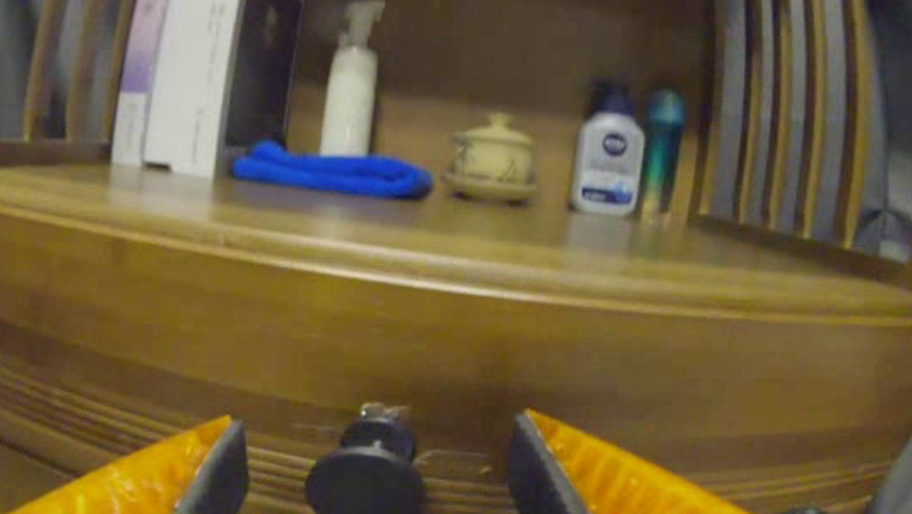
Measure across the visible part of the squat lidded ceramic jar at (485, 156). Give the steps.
Real span ≈ 7.3 cm
Edges: (452, 152), (536, 163)
Apparent span = √((536 − 452)² + (163 − 152)²) = 85 px
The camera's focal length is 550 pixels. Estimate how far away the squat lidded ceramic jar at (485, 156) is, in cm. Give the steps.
Distance = focal length × real span ÷ apparent span = 550 × 7.3 ÷ 85 = 47.2 cm
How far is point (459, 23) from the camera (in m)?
0.513
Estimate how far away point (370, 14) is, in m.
0.491
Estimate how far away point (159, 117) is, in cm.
39.3
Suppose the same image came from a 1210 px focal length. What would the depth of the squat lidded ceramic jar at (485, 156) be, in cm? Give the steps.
Distance = focal length × real span ÷ apparent span = 1210 × 7.3 ÷ 85 = 103.9 cm
